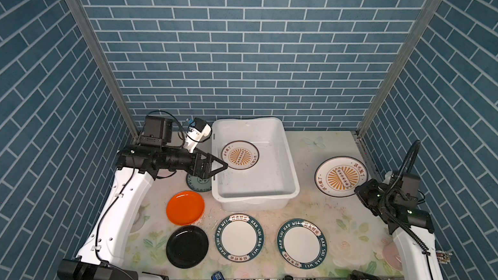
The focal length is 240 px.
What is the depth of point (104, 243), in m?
0.406
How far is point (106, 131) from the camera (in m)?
1.012
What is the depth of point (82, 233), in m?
0.848
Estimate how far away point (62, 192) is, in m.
0.753
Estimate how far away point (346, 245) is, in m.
0.873
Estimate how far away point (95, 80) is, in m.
0.944
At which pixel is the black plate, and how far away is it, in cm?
(187, 247), 84.8 cm
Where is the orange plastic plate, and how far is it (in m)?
(184, 207), 0.955 m
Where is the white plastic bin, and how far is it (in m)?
(260, 175), 1.059 m
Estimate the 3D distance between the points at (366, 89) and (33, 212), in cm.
130.3
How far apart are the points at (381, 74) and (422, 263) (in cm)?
84.6
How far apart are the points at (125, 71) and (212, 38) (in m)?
0.397
